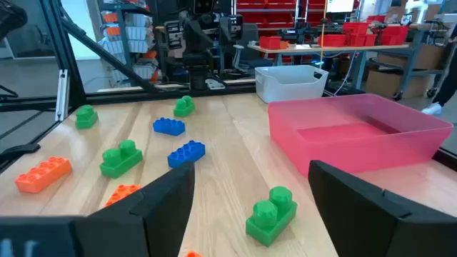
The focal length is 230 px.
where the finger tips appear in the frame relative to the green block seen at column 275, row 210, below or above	Above
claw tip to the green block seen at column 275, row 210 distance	150 millimeters
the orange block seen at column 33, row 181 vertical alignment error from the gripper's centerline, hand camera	123 millimeters down
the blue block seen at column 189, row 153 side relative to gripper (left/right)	Left
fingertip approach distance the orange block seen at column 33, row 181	176 millimeters
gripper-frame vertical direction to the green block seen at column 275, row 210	Down
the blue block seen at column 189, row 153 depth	380 millimeters
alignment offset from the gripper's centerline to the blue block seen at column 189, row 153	75 millimeters left, 113 millimeters down
